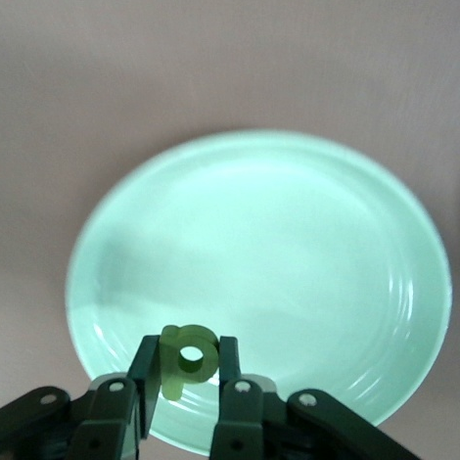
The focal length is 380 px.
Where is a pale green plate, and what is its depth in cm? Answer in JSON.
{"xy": [278, 240], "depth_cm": 20.3}
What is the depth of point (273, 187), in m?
0.19
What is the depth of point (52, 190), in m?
0.20
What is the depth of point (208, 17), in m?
0.17
